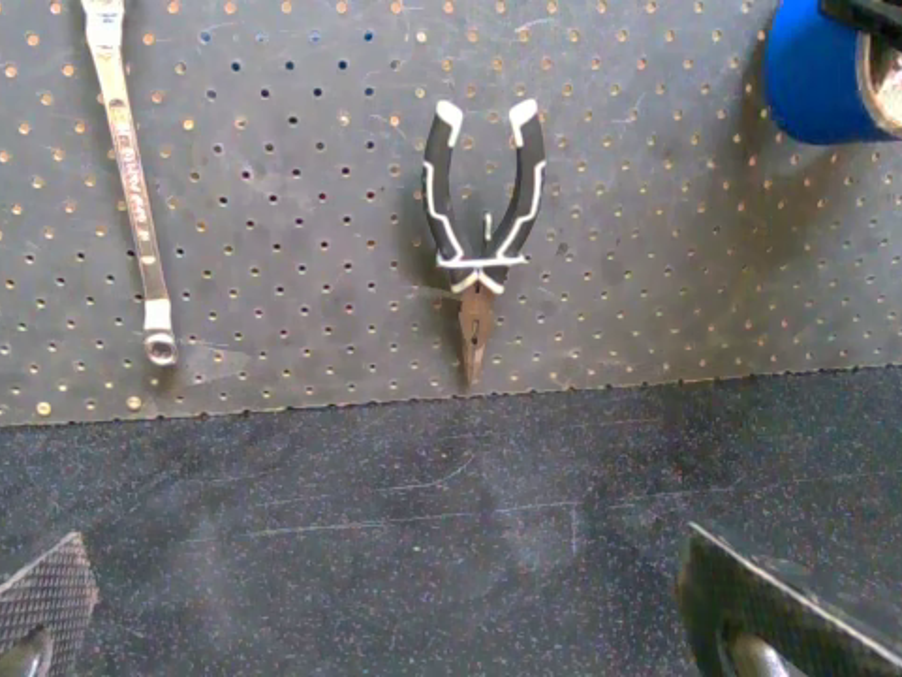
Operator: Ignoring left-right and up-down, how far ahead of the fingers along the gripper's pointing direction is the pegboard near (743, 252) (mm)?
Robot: 298 millimeters.
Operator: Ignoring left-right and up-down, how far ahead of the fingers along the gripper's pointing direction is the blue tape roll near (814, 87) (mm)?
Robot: 267 millimeters.
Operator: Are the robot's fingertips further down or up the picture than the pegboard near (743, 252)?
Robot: Down.
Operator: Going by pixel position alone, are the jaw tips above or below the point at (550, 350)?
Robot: Below.
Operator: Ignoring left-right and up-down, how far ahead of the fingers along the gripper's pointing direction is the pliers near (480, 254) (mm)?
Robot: 270 millimeters.
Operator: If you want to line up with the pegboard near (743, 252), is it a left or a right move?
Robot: Right.
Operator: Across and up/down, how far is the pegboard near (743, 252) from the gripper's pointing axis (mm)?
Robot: 209 millimeters right and 43 millimeters down.
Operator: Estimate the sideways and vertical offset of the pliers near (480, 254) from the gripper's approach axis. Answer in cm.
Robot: 5 centimeters right and 4 centimeters down.
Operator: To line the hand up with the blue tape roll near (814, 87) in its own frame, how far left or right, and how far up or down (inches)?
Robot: 8 inches right and 2 inches up.
